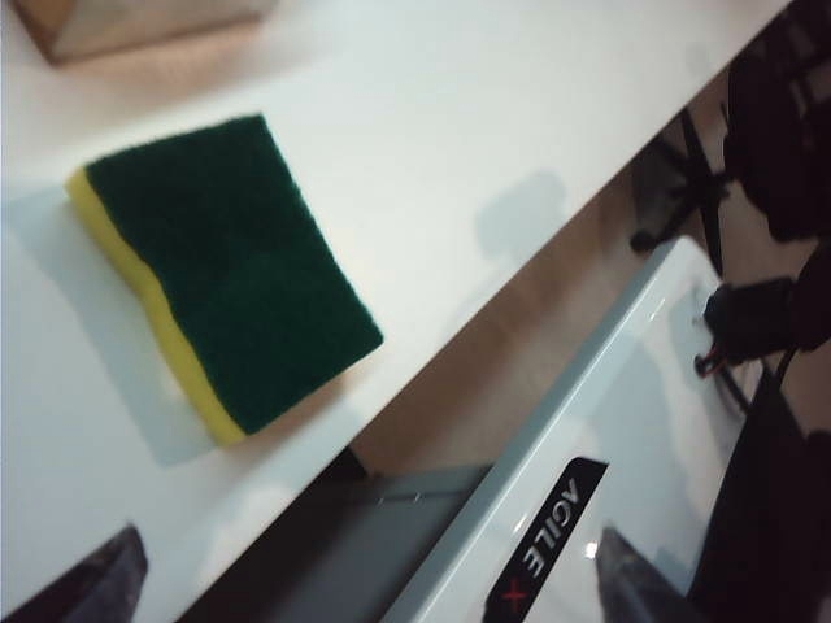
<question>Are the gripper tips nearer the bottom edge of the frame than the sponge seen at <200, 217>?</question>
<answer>yes</answer>
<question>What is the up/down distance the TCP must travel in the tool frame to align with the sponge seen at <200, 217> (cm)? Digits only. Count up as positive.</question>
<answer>+1</answer>
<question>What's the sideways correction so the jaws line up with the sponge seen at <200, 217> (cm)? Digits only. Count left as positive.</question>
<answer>+7</answer>
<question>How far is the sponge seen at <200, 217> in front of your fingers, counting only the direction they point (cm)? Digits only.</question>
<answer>13</answer>
